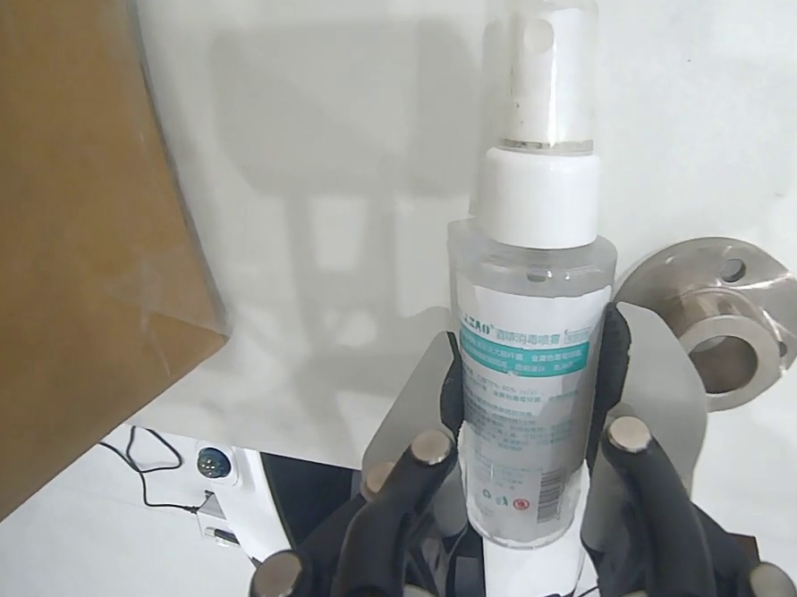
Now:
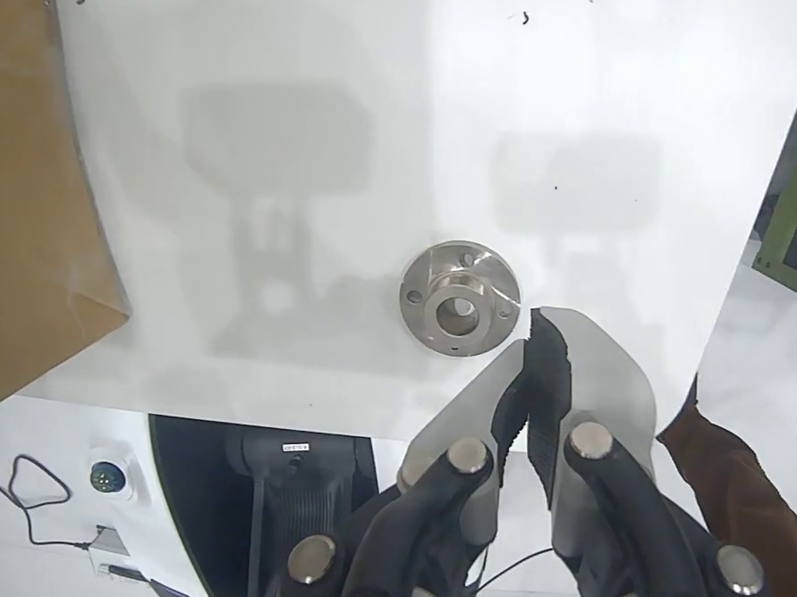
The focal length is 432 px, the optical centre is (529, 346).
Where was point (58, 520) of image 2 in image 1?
[170, 484]
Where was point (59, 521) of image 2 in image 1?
[171, 485]
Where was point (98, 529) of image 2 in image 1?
[206, 494]
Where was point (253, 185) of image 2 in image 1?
[405, 149]
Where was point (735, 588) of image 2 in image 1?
on the gripper
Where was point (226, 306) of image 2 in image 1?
[357, 327]
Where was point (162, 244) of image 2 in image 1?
[272, 238]
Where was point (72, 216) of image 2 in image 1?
[145, 198]
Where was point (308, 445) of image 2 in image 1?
hidden
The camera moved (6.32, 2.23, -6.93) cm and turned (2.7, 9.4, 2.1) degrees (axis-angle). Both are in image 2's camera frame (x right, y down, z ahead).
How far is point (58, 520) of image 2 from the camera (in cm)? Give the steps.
Match in image 1: (170, 484)
Lens distortion: too large to triangulate
Estimated depth ≈ 103.4 cm
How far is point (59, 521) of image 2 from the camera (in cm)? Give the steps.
Match in image 1: (171, 485)
Lens distortion: too large to triangulate
Estimated depth ≈ 103.4 cm
